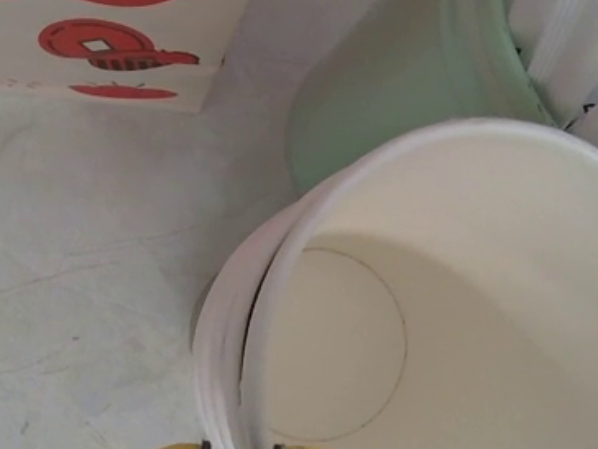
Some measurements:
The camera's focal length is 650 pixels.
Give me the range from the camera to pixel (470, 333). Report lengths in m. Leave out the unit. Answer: 0.17
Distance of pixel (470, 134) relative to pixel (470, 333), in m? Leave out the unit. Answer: 0.08
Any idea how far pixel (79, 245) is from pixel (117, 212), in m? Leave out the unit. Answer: 0.02
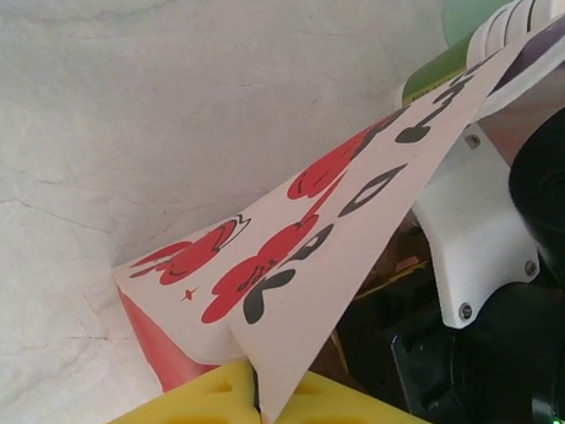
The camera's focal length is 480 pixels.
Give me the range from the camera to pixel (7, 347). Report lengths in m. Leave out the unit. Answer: 0.28
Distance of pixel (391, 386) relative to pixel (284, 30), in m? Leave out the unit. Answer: 0.28
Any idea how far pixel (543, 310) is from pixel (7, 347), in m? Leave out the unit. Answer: 0.28
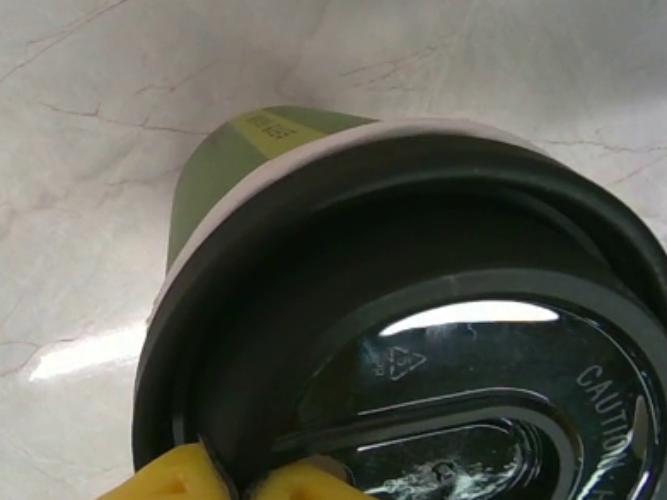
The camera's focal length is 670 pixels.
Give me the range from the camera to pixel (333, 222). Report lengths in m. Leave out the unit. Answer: 0.09
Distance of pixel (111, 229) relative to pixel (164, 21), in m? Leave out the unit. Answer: 0.07
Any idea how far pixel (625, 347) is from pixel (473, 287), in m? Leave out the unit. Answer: 0.03
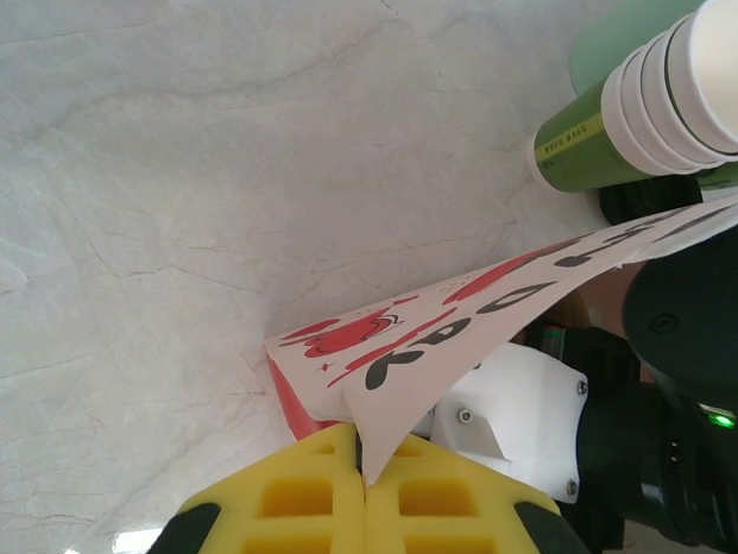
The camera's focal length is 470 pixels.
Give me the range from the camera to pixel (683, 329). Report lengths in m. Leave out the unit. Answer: 0.12
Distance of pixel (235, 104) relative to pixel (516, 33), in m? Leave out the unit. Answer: 0.25
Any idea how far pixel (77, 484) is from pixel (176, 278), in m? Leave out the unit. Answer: 0.14
